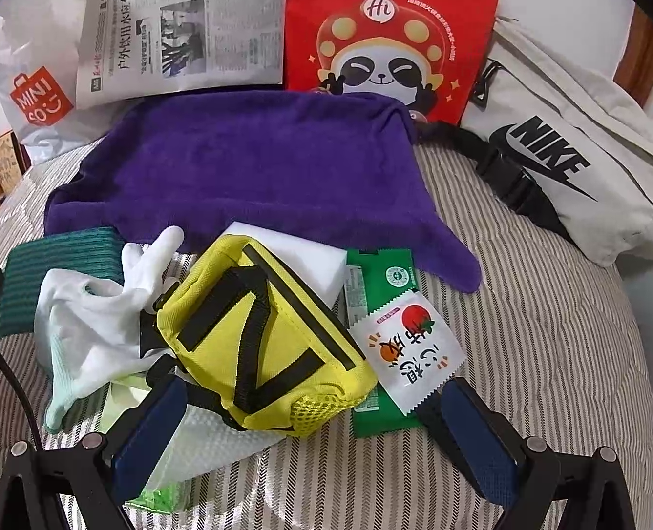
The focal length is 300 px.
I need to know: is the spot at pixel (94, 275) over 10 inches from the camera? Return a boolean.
False

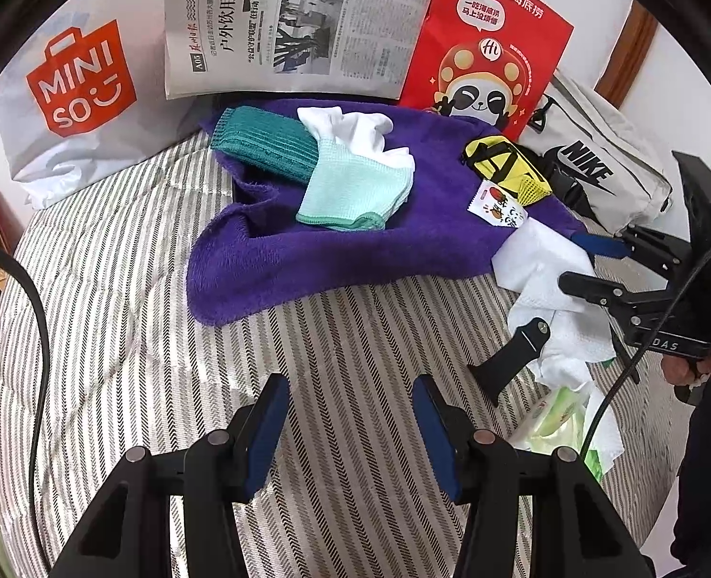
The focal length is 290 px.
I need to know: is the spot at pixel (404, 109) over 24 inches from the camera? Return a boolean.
False

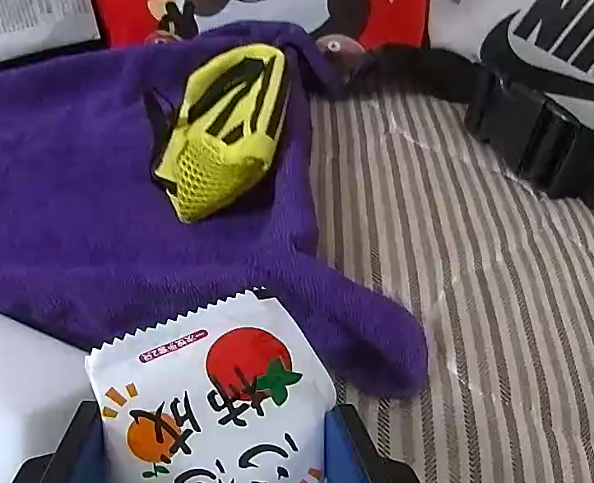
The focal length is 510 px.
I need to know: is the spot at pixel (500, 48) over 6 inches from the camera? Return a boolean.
True

